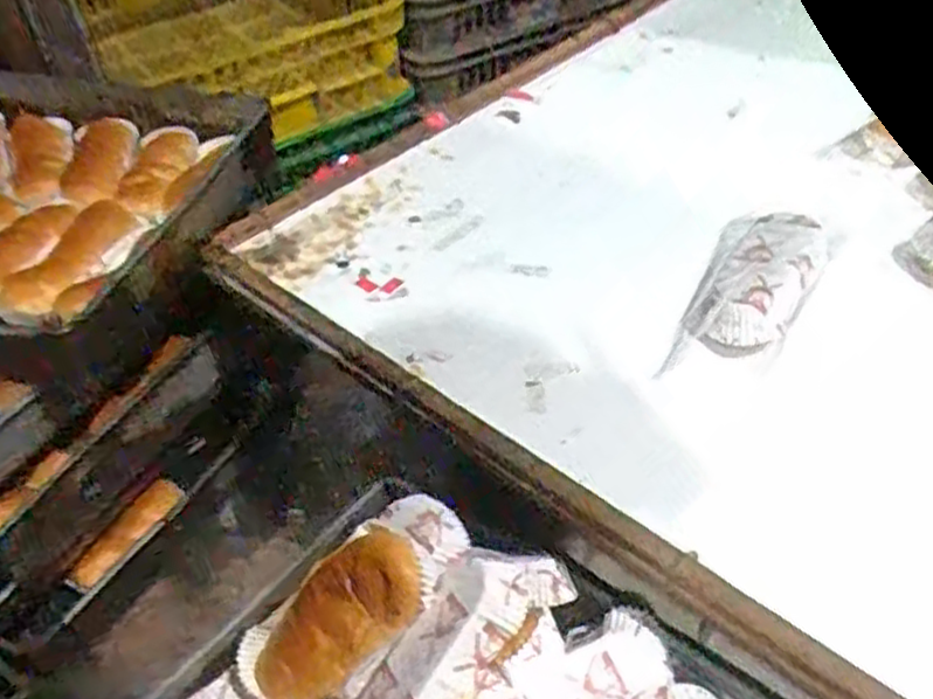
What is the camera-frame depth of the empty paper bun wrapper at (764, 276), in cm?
65.8
